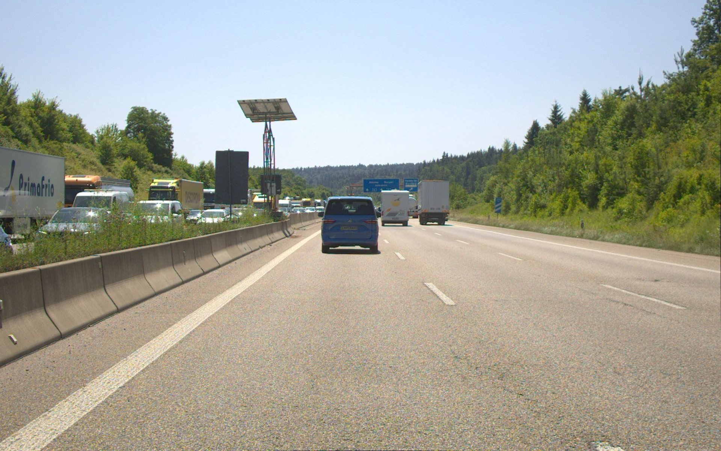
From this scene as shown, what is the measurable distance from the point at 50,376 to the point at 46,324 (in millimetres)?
2547

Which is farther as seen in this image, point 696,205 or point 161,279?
point 696,205

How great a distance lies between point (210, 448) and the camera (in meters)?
7.91

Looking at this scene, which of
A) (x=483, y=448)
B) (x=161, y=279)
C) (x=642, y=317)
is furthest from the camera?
(x=161, y=279)

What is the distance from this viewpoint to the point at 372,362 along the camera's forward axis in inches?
486

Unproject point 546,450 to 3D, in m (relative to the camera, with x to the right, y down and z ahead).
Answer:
(1.17, 1.41, 7.96)

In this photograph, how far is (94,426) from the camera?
8.69m

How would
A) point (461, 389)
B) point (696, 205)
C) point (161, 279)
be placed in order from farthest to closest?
point (696, 205) > point (161, 279) > point (461, 389)

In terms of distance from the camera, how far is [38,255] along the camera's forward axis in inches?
646

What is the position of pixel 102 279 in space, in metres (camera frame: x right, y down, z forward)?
(-3.36, 0.77, 16.91)

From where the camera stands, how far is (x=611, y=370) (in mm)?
11884

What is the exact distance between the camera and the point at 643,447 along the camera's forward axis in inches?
319

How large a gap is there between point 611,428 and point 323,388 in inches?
107

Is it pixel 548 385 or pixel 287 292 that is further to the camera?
pixel 287 292

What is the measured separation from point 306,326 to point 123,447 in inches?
313

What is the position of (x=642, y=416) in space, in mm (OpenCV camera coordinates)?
(2062, 1410, 9339)

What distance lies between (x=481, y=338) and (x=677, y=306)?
5709 millimetres

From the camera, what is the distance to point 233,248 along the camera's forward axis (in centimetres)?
3379

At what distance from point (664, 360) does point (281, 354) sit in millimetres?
3796

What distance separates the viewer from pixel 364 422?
29.4 feet

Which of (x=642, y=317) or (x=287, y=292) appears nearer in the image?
(x=642, y=317)

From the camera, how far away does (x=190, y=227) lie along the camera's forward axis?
30.3m

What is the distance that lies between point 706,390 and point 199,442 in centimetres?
461
